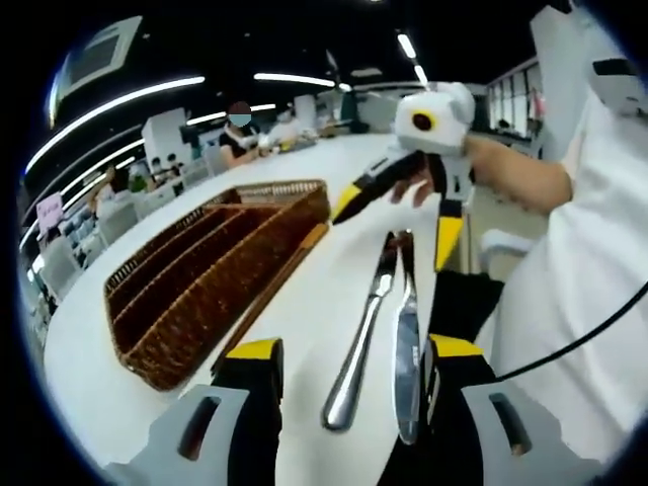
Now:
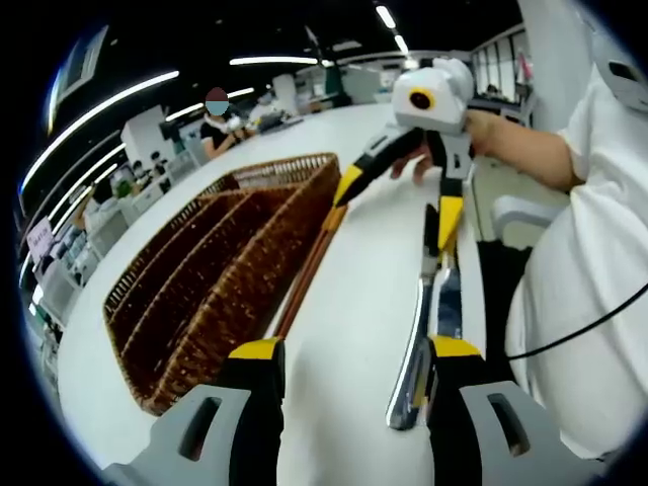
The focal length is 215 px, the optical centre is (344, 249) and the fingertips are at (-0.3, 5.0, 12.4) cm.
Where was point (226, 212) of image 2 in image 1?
[221, 222]
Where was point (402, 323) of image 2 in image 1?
[344, 334]
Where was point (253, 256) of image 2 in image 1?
[233, 260]
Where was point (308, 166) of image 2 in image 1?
[300, 190]
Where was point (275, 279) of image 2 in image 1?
[250, 283]
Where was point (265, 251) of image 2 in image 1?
[243, 258]
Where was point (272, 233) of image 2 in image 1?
[251, 244]
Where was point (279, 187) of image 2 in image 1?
[269, 207]
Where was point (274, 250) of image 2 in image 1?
[252, 259]
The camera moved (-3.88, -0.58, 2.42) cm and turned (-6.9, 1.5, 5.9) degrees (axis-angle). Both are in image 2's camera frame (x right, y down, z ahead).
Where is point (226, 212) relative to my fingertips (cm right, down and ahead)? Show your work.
Match in image 1: (221, 222)
Lens distortion: too large to triangulate
Depth by eye ≈ 29.1 cm
Right of the camera ≈ -18.2 cm
Down from the camera ≈ -5.8 cm
Offset = (right, down, depth) - fingertips = (-18.2, -5.8, 29.1) - (-0.3, 5.0, 12.4) = (-17.9, -10.8, 16.7) cm
Would the fingertips close on that exact spot? no
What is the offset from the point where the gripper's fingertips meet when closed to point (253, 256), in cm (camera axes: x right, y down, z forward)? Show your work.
Match in image 1: (233, 260)
Lens distortion: too large to triangulate
Depth by eye ≈ 15.1 cm
Right of the camera ≈ -6.8 cm
Down from the camera ≈ 0.5 cm
Offset = (right, down, depth) - fingertips = (-6.8, 0.5, 15.1) - (-0.3, 5.0, 12.4) = (-6.5, -4.5, 2.7) cm
Would the fingertips close on that exact spot? no
